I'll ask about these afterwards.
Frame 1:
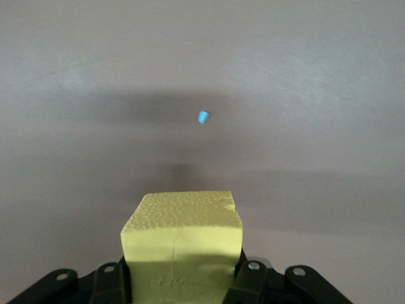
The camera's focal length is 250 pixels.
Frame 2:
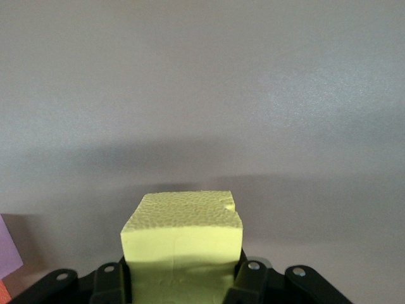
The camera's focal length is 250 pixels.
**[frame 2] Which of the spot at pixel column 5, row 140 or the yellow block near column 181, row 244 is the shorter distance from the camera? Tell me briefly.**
I'd say the yellow block near column 181, row 244.

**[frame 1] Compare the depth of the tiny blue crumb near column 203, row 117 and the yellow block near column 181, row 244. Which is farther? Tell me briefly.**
The tiny blue crumb is further away.

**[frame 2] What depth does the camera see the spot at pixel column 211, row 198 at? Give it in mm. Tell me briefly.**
That's 155 mm.

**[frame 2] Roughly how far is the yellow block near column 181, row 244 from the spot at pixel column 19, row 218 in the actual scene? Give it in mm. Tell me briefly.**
245 mm

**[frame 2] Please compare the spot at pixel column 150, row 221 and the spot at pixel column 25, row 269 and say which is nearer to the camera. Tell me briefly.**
The spot at pixel column 150, row 221 is closest.

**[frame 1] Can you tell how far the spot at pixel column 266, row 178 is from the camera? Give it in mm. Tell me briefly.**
The depth is 255 mm.

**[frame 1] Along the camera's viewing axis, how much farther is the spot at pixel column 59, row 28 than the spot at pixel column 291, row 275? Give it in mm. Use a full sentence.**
The spot at pixel column 59, row 28 sits 141 mm further back.

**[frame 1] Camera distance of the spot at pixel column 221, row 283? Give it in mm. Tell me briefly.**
Looks like 118 mm.

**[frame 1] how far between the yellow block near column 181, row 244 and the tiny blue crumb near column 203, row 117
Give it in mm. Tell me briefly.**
approx 155 mm

